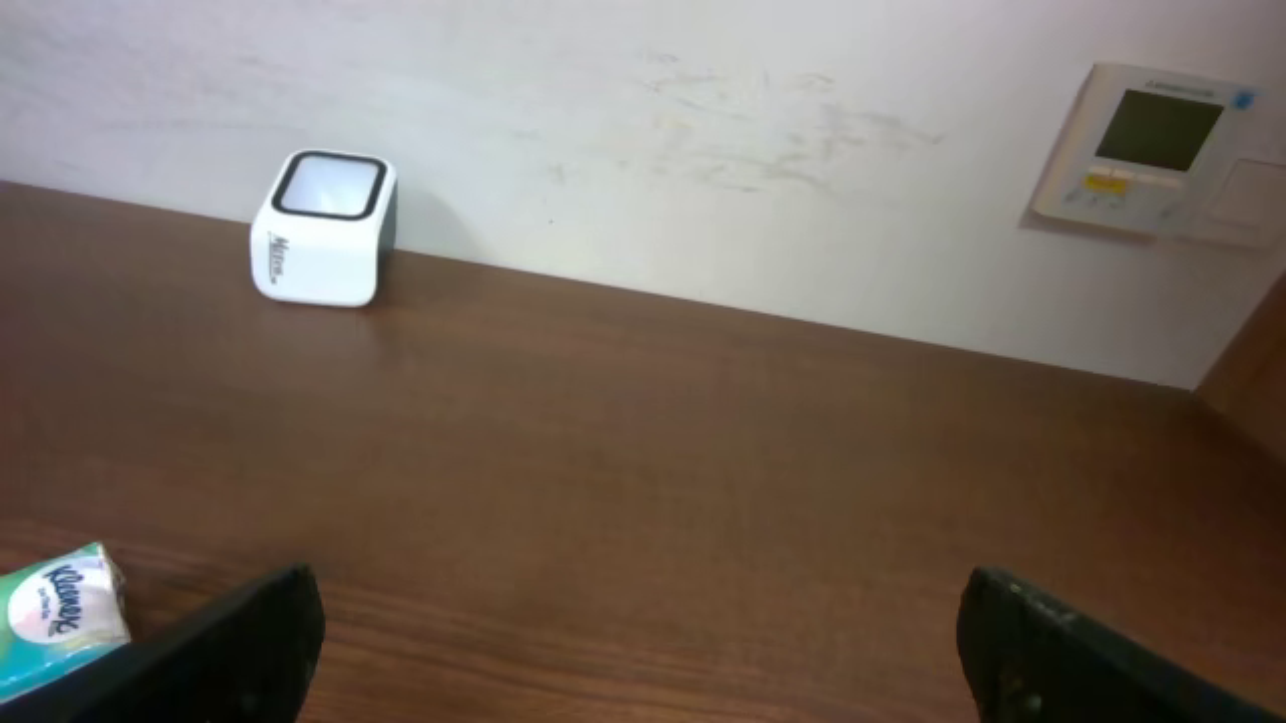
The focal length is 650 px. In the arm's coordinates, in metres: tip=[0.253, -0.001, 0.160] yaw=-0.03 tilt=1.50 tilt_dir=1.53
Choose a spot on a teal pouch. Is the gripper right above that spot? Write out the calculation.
Teal pouch: pixel (61, 595)
Spot straight below the gripper: below the picture
Error right in the picture ≈ -0.184 m
Error up in the picture ≈ 0.091 m
Picture right, in the arm's axes = (cos(yaw), sin(yaw)) = (cos(-0.03), sin(-0.03)) = (1.000, -0.030)
Picture up, in the arm's axes = (-sin(yaw), cos(yaw)) = (0.030, 1.000)
Move = error right × picture right + error up × picture up = -0.184 × (1.000, -0.030) + 0.091 × (0.030, 1.000) = (-0.181, 0.097) m
Target = tip + move = (0.253, -0.001) + (-0.181, 0.097) = (0.072, 0.096) m
Distance to move = √((-0.181)² + 0.097²) = 0.205 m
Lined up (within 0.02 m)? 0.205 ≥ 0.02, so no
